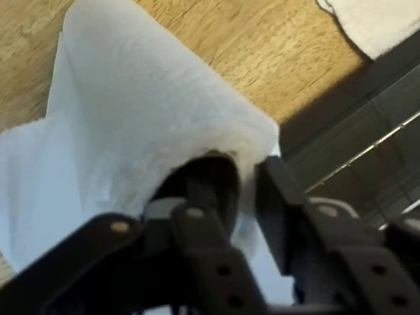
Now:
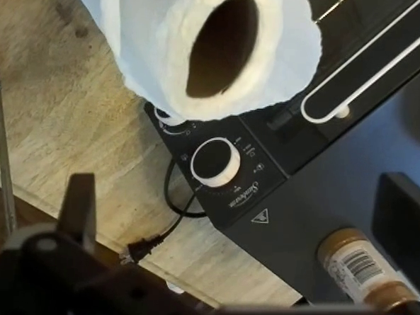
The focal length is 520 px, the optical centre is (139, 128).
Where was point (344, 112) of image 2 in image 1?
hidden
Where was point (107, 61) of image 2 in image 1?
hidden
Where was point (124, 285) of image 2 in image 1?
on the gripper
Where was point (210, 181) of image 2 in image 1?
out of view
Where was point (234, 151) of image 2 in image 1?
out of view
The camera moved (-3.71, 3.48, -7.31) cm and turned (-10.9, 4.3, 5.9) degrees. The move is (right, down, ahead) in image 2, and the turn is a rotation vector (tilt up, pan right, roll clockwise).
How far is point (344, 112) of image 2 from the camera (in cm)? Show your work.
Same point in image 1: hidden, so can't triangulate
Depth by eye: about 38.5 cm
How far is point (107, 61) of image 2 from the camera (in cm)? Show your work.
Same point in image 1: hidden, so can't triangulate
Depth by eye: about 54.1 cm
